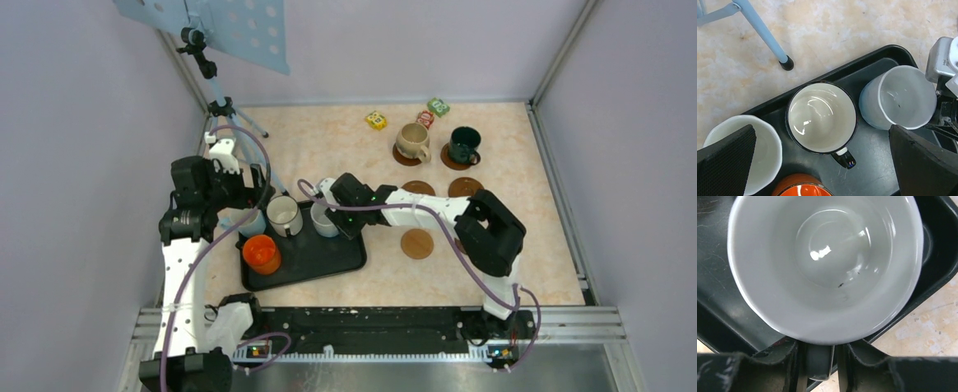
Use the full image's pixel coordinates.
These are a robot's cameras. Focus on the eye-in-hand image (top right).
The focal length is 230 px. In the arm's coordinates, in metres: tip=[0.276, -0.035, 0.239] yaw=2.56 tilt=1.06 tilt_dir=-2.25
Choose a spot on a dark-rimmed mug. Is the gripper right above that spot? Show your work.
Dark-rimmed mug: pixel (822, 117)
Spot straight below the gripper: (799, 138)
Error right in the image ≈ 0.037 m
Error up in the image ≈ 0.034 m
Image right, in the arm's axes = (cos(yaw), sin(yaw)) = (cos(2.56), sin(2.56)) = (-0.836, 0.549)
Image up, in the arm's axes = (-sin(yaw), cos(yaw)) = (-0.549, -0.836)
Move = error right × image right + error up × image up = 0.037 × (-0.836, 0.549) + 0.034 × (-0.549, -0.836) = (-0.050, -0.008) m
New position = tip + move = (0.276, -0.035) + (-0.050, -0.008) = (0.226, -0.043) m
Distance to move = √((-0.050)² + (-0.008)²) = 0.051 m
Lined up (within 0.02 m)? 0.051 ≥ 0.02, so no
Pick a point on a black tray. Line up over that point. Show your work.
Black tray: pixel (869, 150)
Spot straight below the gripper: (799, 138)
Error right in the image ≈ 0.118 m
Error up in the image ≈ -0.018 m
Image right, in the arm's axes = (cos(yaw), sin(yaw)) = (cos(2.56), sin(2.56)) = (-0.836, 0.549)
Image up, in the arm's axes = (-sin(yaw), cos(yaw)) = (-0.549, -0.836)
Move = error right × image right + error up × image up = 0.118 × (-0.836, 0.549) + (-0.018) × (-0.549, -0.836) = (-0.089, 0.080) m
New position = tip + move = (0.276, -0.035) + (-0.089, 0.080) = (0.187, 0.045) m
Distance to move = √((-0.089)² + 0.080²) = 0.120 m
Already lined up (within 0.02 m)? 0.120 ≥ 0.02, so no
